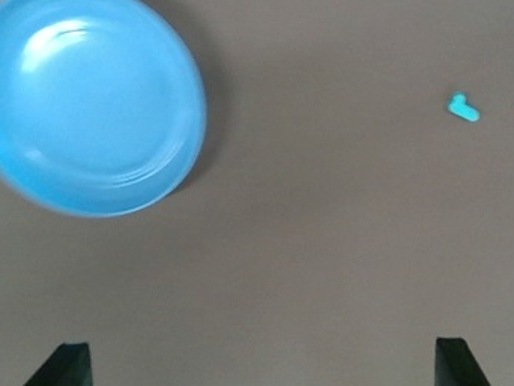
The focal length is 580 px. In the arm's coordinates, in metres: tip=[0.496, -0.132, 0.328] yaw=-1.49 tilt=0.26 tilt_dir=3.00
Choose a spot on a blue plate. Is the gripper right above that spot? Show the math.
Blue plate: pixel (83, 96)
Spot straight below the gripper: (314, 72)
Gap right in the picture ≈ -0.194 m
Gap up in the picture ≈ -0.018 m
Picture right, in the arm's axes = (cos(yaw), sin(yaw)) = (cos(-1.49), sin(-1.49)) = (0.081, -0.997)
Picture up, in the arm's axes = (-sin(yaw), cos(yaw)) = (0.997, 0.081)
Move = gap right × picture right + gap up × picture up = -0.194 × (0.081, -0.997) + (-0.018) × (0.997, 0.081) = (-0.034, 0.192) m
Goal = tip + move = (0.496, -0.132) + (-0.034, 0.192) = (0.462, 0.060) m
Distance to move = √((-0.034)² + 0.192²) = 0.195 m
Lined up (within 0.02 m)? 0.195 ≥ 0.02, so no
